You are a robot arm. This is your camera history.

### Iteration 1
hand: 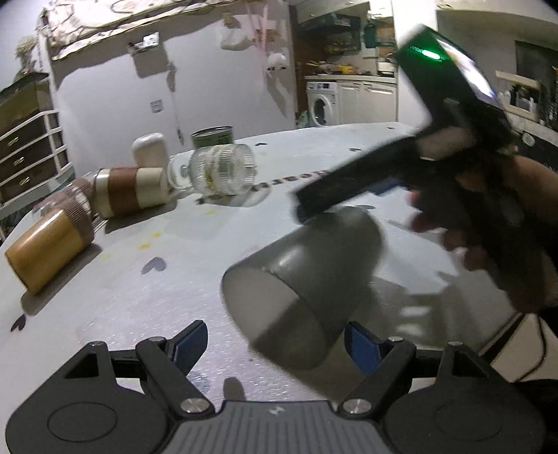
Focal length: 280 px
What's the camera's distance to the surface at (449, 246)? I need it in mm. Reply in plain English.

169 mm, roughly.

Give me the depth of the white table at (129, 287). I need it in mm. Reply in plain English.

I'd say 235 mm.


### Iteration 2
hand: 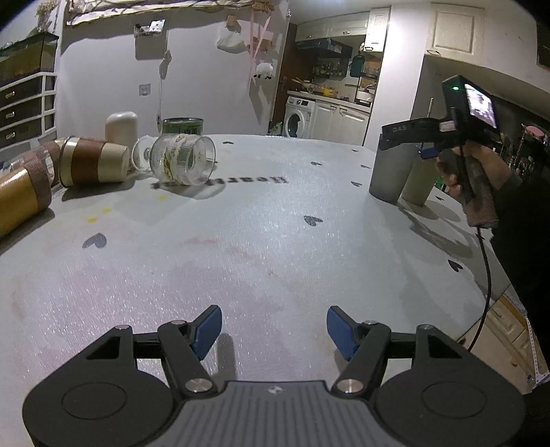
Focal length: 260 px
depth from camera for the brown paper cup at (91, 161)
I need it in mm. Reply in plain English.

The camera is 276 mm from the brown paper cup at (91, 161).

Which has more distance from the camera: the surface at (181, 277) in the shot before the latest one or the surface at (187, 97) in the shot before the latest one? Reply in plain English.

The surface at (187, 97) in the shot before the latest one, I'd say.

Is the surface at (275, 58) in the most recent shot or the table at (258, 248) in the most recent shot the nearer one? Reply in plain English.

Going with the table at (258, 248) in the most recent shot.

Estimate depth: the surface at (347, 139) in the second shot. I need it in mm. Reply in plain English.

About 2143 mm.

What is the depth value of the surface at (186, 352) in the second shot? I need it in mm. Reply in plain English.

I'd estimate 77 mm.

